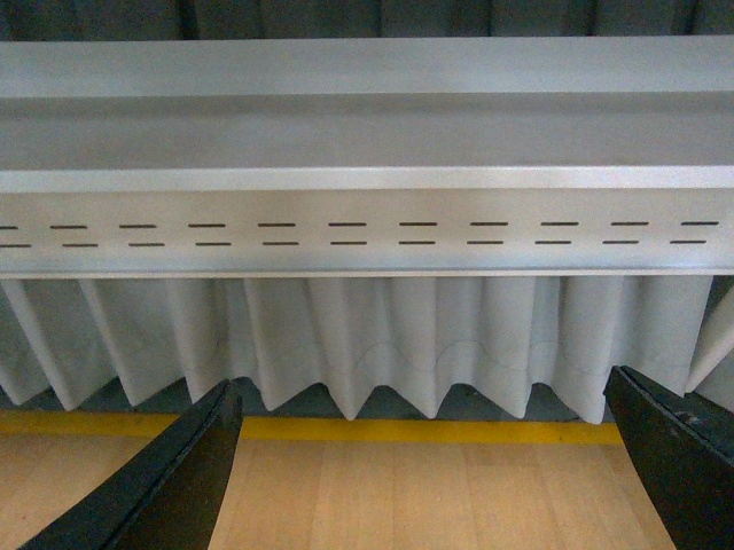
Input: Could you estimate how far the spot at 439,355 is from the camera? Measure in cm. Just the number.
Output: 79.7
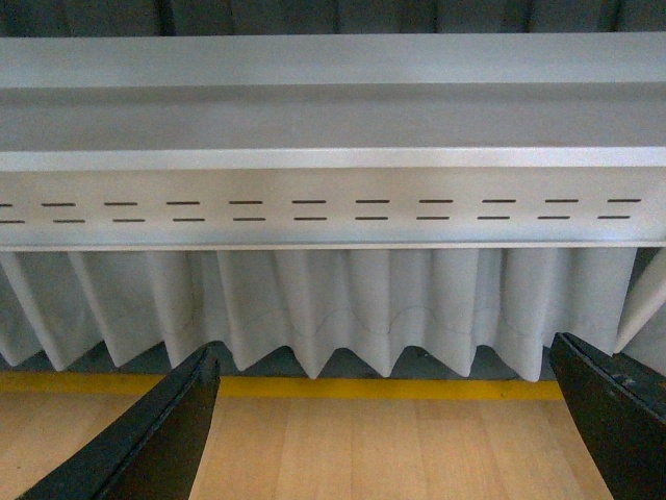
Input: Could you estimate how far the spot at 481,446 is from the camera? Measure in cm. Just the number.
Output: 69.6
